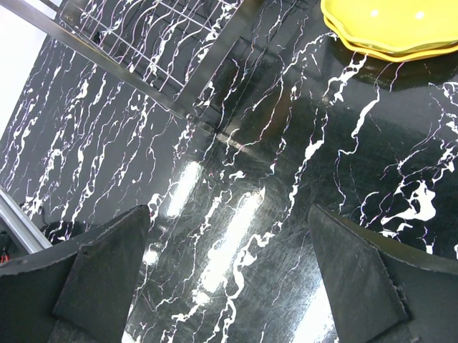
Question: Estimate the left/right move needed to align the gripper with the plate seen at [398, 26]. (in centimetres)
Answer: 17.5 cm right.

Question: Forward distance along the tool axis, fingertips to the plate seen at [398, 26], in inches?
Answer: 8.7 in.

